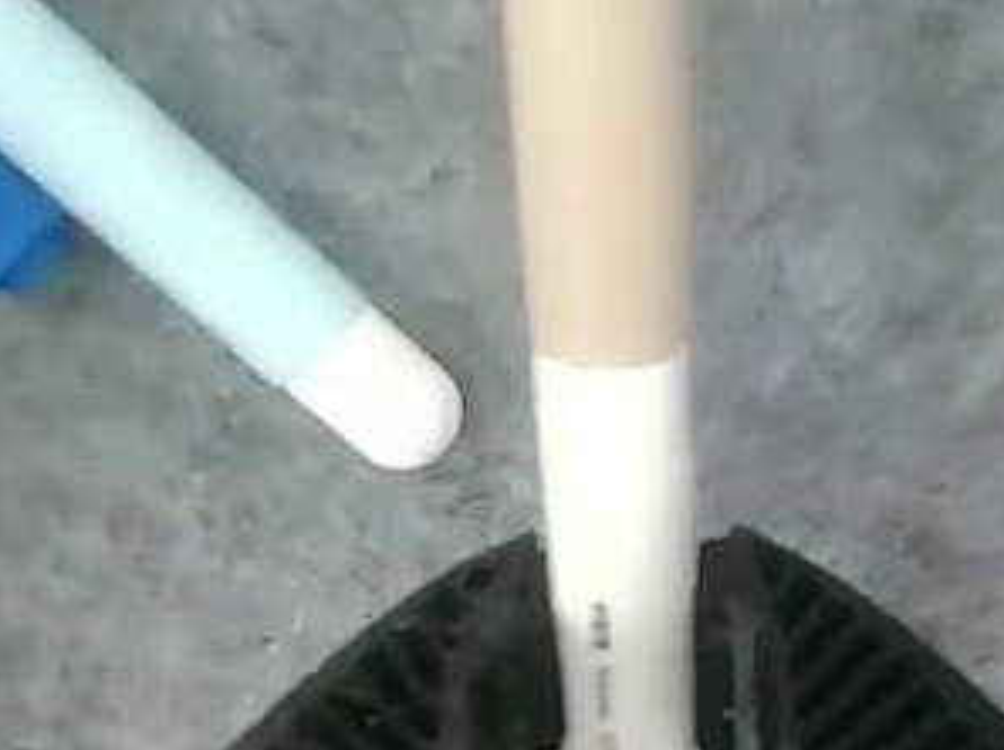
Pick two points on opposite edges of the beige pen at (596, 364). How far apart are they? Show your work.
Real size ≈ 1.2 cm
Opposite edges: (531, 367), (686, 362)
Size in pixels = sqrt((686 - 531)^2 + (367 - 362)^2) = 155 px
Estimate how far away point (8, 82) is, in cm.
13.0
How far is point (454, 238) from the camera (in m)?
0.143
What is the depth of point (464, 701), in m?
0.110
